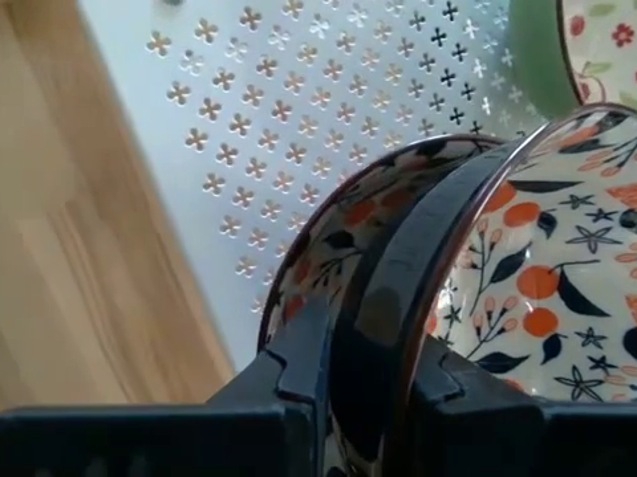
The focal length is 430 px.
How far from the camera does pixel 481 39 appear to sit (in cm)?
17.7

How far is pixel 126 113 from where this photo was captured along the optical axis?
5.30 inches

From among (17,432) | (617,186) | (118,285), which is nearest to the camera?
(17,432)

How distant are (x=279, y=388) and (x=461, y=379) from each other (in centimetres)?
2.7

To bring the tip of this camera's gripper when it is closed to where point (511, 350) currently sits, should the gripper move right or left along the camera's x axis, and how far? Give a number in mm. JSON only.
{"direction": "right", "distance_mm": 57}

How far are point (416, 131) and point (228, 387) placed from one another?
0.138m

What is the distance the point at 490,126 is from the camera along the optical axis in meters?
0.185

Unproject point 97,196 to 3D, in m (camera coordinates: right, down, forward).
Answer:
(-0.143, -0.027, 0.273)

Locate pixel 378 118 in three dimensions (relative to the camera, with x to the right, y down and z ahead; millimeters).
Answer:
(23, -46, 166)

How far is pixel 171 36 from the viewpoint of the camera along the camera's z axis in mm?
136

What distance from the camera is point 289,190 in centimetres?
15.6

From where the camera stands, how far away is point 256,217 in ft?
0.503

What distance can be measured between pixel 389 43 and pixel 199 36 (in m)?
0.071

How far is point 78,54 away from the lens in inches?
10.13

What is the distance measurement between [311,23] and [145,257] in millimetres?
201

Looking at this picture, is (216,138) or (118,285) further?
(118,285)

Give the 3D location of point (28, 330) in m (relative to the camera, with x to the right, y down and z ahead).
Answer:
(-0.188, 0.060, 0.271)

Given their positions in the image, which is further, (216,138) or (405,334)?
(216,138)

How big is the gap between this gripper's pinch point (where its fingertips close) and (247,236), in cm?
5.8

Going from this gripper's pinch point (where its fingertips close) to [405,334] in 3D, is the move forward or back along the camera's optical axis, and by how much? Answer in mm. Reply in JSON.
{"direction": "back", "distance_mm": 41}

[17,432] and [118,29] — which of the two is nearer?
[17,432]

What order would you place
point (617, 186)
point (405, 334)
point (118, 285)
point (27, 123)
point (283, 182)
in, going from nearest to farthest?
point (405, 334) < point (617, 186) < point (283, 182) < point (27, 123) < point (118, 285)

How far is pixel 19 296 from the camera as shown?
0.265 meters

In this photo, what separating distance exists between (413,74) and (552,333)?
107mm

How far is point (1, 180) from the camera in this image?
0.253 meters

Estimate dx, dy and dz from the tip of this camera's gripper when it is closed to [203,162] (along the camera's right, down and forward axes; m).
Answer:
(-0.047, -0.044, 0.035)

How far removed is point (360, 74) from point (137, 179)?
18.2 cm
